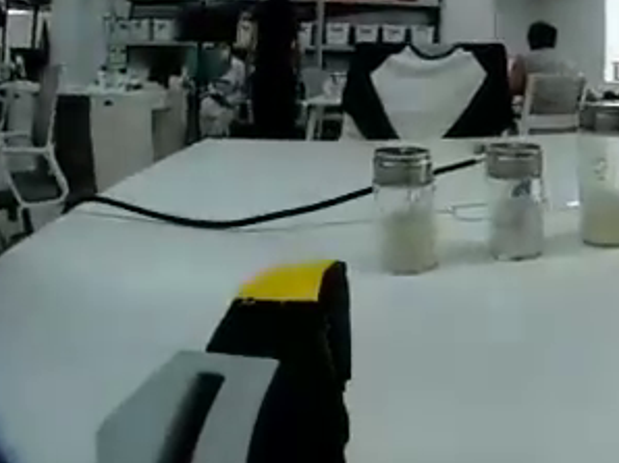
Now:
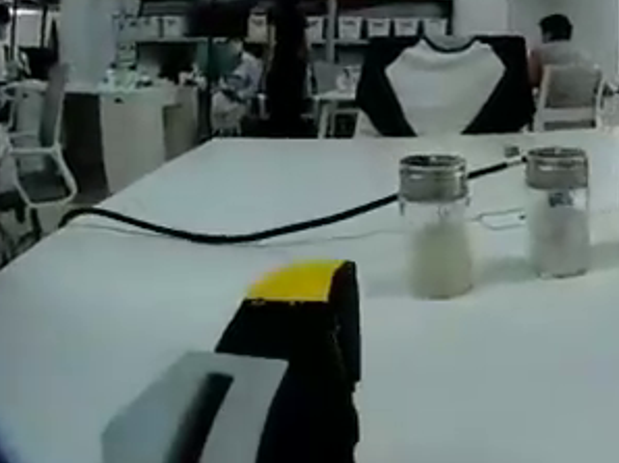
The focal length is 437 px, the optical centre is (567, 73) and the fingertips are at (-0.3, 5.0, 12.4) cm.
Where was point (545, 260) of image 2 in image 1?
[503, 244]
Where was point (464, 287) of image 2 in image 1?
[429, 265]
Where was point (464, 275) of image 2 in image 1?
[429, 254]
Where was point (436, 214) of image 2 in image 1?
[406, 200]
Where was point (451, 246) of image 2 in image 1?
[419, 230]
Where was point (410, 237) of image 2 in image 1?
[381, 222]
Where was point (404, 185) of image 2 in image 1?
[377, 173]
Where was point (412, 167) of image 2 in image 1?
[384, 155]
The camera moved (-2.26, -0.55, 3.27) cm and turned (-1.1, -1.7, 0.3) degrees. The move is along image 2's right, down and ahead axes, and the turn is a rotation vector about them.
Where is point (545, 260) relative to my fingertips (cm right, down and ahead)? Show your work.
Match in image 1: (503, 244)
Lens distortion: too large to triangulate
Depth by eye ≈ 28.3 cm
Right of the camera ≈ -1.6 cm
Down from the camera ≈ 13.0 cm
From the fingertips = (right, down, depth) - fingertips = (-1.6, 13.0, 28.3) - (-0.3, 5.0, 12.4) = (-1.3, 8.0, 15.9) cm
Would the fingertips close on that exact spot? no
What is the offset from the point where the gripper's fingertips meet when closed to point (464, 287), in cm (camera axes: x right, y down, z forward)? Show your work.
Match in image 1: (429, 265)
Lens distortion: noticeable, but triangulation still works here
Corrected for the turn = (429, 265) rotated by (1.1, 1.7, -0.3) degrees = (445, 254)
Disparity in y = 254 - 287 = -33 px
Pixels from centre = 254 - 73 = 181 px
Depth = (focal length * move down - pixels from centre * move ahead) / disparity = (437 * (-0.55) - 181 * 3.27) / (-33) = (-240.35 - 591.87) / (-33) = -832.22 / (-33) = 25.2 cm
Right of the camera ≈ -6.7 cm
Down from the camera ≈ 13.8 cm
From the fingertips = (right, down, depth) - fingertips = (-6.7, 13.8, 25.2) - (-0.3, 5.0, 12.4) = (-6.4, 8.8, 12.8) cm
Would the fingertips close on that exact spot? no
